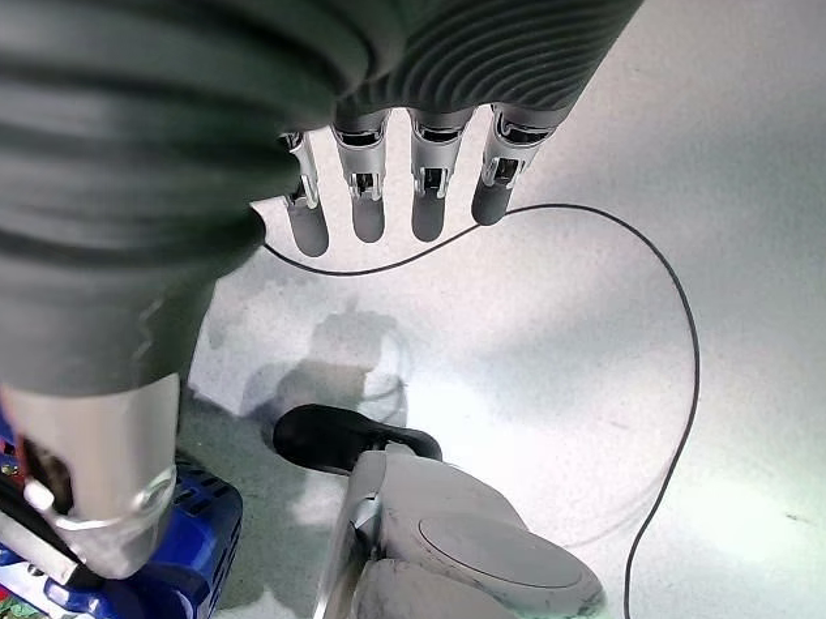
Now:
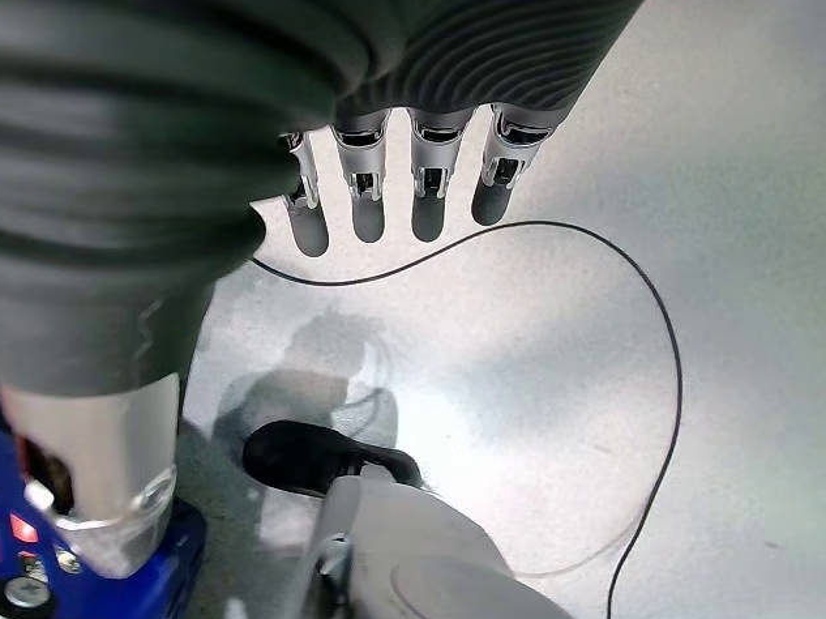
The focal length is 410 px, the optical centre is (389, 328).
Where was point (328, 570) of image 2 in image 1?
[361, 524]
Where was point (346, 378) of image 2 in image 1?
[367, 363]
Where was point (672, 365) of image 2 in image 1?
[689, 341]
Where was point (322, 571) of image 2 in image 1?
[356, 525]
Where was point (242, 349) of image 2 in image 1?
[268, 338]
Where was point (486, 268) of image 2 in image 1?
[499, 252]
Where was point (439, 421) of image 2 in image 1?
[457, 402]
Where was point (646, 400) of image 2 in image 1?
[663, 377]
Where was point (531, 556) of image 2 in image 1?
[552, 530]
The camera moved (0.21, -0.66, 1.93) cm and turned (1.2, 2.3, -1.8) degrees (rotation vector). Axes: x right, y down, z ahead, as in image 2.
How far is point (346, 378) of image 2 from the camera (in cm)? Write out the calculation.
Match in image 1: (367, 363)
Lens distortion: small
With the camera's turn undone = (367, 363) rotated by (-1.2, -2.3, 1.8) degrees = (349, 371)
Disparity in y = 371 − 378 = -7 px, too small to triangulate
Estimated depth ≈ 49.4 cm
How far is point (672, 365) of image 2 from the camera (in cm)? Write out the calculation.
Match in image 1: (689, 341)
Lens distortion: small
With the camera's turn undone = (689, 341) rotated by (-1.2, -2.3, 1.8) degrees = (664, 358)
Disparity in x = 664 − 672 = -8 px, too small to triangulate
Estimated depth ≈ 54.4 cm
